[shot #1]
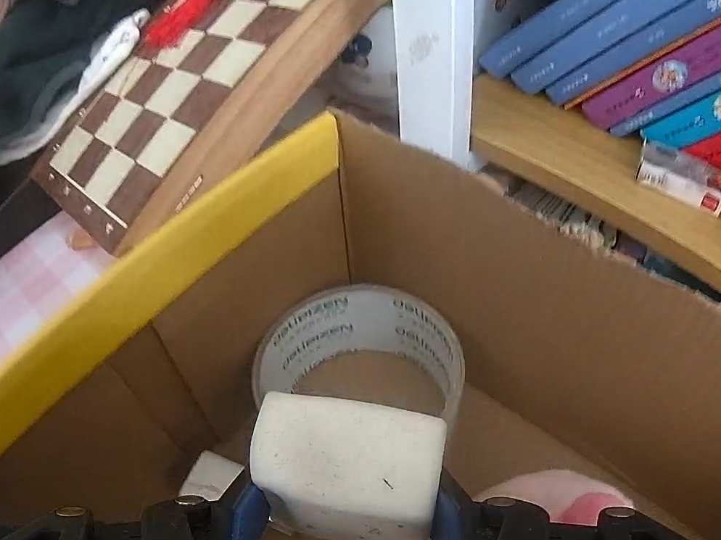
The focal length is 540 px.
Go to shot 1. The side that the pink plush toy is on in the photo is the right.
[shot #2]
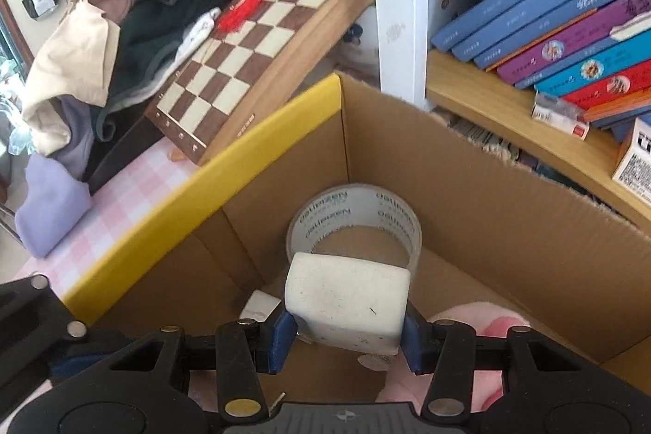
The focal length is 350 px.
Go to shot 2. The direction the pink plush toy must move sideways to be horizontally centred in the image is left.
